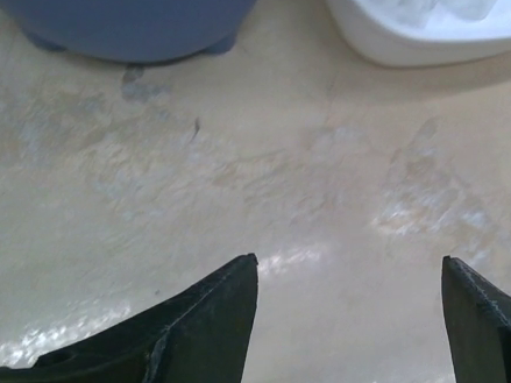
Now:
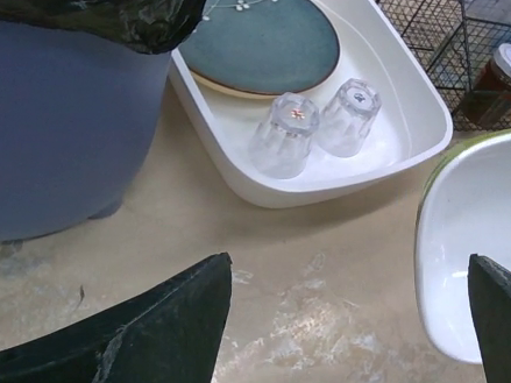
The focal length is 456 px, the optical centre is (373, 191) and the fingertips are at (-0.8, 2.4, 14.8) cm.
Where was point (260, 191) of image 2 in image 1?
[375, 44]
